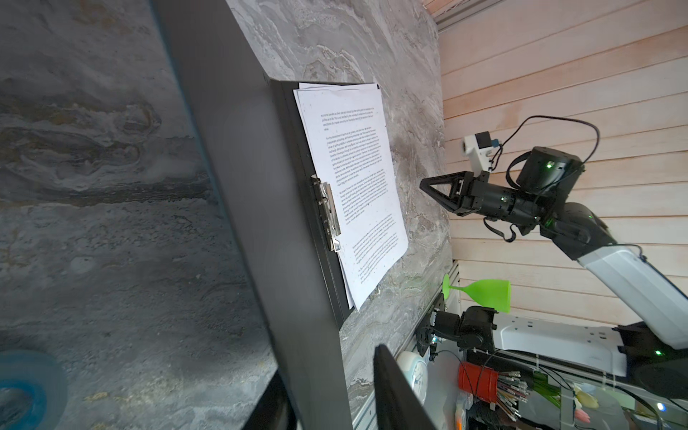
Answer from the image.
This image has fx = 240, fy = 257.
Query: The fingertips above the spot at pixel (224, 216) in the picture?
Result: No.
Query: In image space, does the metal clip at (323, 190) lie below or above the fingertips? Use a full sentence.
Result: The metal clip at (323, 190) appears above the fingertips in the shot.
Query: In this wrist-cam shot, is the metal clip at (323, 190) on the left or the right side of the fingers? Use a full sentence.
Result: From the hand's current position, the metal clip at (323, 190) is to the left.
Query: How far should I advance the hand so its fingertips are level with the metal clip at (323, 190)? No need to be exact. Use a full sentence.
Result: For the fingertips to be even with the metal clip at (323, 190), the arm must advance 24 centimeters.
